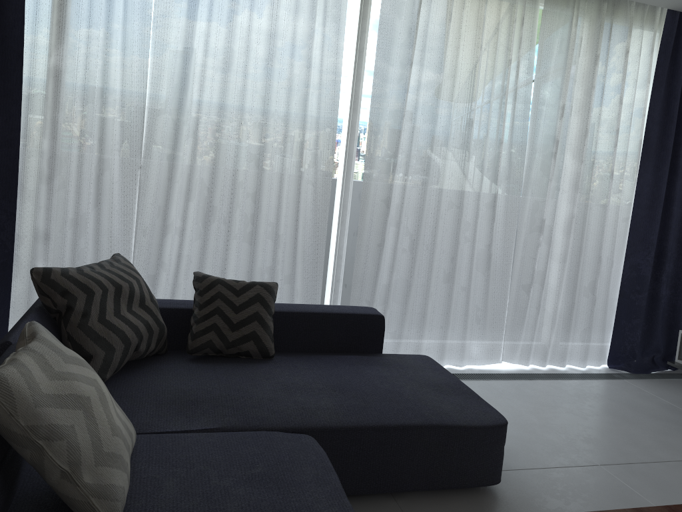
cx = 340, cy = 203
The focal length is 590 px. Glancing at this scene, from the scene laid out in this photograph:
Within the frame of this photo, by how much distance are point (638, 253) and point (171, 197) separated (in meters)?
3.23

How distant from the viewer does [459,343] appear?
3.88 meters

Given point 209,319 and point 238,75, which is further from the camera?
point 238,75

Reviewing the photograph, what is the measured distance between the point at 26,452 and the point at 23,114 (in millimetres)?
2255

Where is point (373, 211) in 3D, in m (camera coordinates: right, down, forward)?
(0.21, 0.05, 3.67)

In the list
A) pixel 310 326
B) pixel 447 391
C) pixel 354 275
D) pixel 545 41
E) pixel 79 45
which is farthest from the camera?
pixel 545 41

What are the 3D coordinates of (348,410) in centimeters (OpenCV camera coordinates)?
(3, 79, 225)

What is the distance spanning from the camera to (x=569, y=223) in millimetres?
4003

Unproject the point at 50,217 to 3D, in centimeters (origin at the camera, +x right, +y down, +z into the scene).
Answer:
(-155, 8, 314)

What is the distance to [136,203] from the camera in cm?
329

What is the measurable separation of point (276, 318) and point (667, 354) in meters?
3.17

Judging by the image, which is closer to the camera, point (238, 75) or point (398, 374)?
point (398, 374)

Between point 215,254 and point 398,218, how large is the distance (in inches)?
44.8

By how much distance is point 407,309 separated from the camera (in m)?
3.73

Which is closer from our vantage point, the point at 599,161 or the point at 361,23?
the point at 361,23

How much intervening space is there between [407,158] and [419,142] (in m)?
0.15

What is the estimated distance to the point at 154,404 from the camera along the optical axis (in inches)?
83.2

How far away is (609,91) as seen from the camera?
4.06m

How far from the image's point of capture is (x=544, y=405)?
3390 millimetres

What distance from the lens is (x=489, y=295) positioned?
391 centimetres

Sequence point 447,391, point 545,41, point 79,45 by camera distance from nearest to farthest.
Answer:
point 447,391
point 79,45
point 545,41

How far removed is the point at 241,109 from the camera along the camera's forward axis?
3396mm

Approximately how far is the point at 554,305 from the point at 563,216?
62 centimetres
